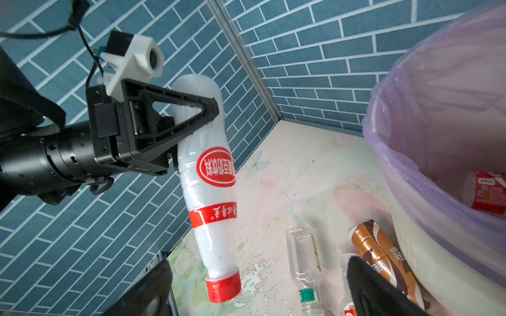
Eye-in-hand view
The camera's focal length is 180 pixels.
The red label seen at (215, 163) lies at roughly sixteen centimetres from the camera.
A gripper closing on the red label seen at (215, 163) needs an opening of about three centimetres.
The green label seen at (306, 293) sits thirty-four centimetres from the camera.
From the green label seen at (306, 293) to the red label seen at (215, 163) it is thirty-two centimetres.
